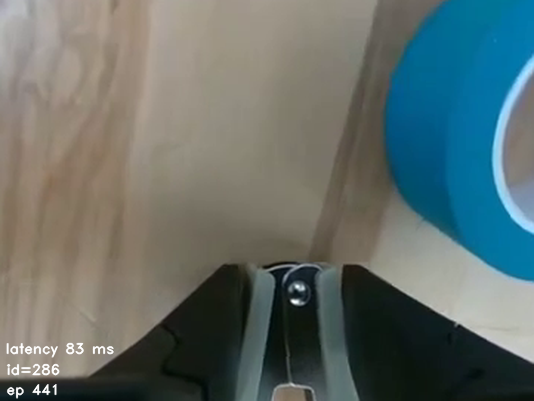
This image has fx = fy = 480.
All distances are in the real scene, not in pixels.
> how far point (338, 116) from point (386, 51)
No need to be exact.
around 17 mm
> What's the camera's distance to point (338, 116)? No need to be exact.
around 103 mm
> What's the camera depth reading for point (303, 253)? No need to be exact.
around 113 mm
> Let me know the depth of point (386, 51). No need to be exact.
around 101 mm
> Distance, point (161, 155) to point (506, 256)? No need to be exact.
around 71 mm
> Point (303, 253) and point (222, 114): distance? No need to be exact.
around 38 mm
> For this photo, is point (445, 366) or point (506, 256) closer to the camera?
point (445, 366)
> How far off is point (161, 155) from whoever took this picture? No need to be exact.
around 98 mm
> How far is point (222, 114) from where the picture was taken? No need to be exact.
around 98 mm
